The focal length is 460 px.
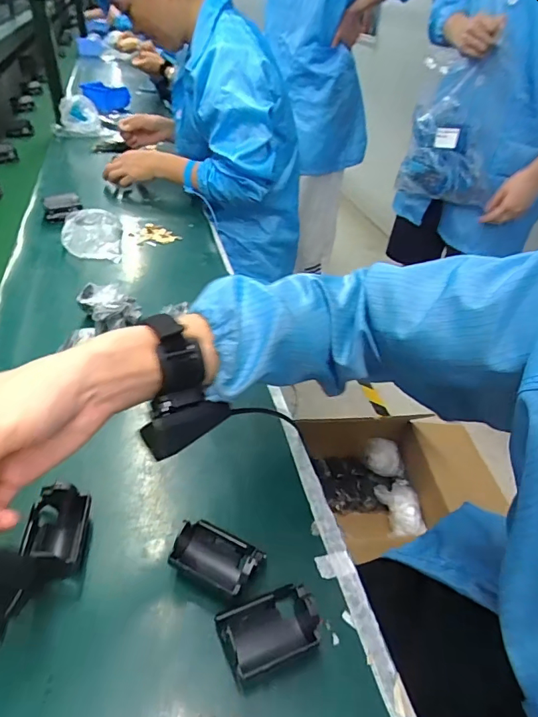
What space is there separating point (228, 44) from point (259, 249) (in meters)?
0.409

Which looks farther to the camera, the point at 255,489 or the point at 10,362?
the point at 10,362

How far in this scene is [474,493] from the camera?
955 millimetres

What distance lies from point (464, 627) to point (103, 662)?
32.7 cm

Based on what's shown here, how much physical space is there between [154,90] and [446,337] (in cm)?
195.8

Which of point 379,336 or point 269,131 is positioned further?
point 269,131

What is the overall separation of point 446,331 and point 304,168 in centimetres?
133.7

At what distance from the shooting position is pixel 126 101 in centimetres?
163.4

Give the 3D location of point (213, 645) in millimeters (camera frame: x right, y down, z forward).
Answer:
(-42, 220, 353)

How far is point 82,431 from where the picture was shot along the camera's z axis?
1.030 ft

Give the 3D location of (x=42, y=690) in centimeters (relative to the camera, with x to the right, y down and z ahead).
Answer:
(-15.6, 23.0, 31.8)

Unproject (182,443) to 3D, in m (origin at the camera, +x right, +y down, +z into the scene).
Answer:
(-0.065, 0.064, 0.346)

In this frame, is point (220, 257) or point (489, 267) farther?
point (220, 257)

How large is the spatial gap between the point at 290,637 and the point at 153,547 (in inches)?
5.45

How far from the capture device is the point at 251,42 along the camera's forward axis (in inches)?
33.98

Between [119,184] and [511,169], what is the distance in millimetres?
898

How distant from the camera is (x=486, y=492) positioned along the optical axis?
3.051 ft

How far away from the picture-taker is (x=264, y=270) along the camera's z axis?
112.0cm

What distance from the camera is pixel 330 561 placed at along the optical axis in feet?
1.355

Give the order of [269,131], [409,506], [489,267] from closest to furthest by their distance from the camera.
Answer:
[489,267], [269,131], [409,506]

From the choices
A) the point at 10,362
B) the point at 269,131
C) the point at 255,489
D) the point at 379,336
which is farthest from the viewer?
the point at 269,131

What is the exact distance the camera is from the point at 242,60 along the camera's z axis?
86.4 centimetres

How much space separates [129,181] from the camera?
103.4 centimetres
